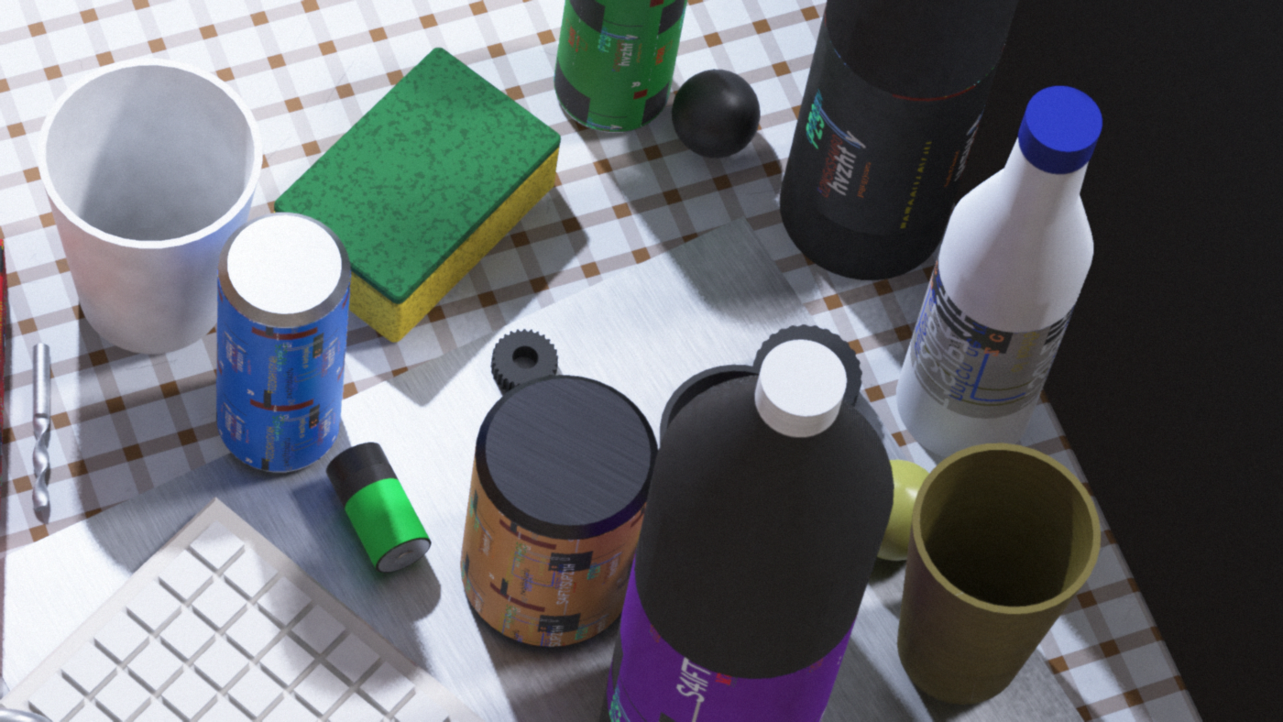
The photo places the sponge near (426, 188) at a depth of 1.7m.
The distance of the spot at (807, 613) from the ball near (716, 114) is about 0.4m.
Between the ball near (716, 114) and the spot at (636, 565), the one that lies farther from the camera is the ball near (716, 114).
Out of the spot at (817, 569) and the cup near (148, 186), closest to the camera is the spot at (817, 569).
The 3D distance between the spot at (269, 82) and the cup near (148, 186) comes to 0.1m.
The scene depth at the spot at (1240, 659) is 2.3m.
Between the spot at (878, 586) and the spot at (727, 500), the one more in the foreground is the spot at (727, 500).
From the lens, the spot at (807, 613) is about 1.5m away.
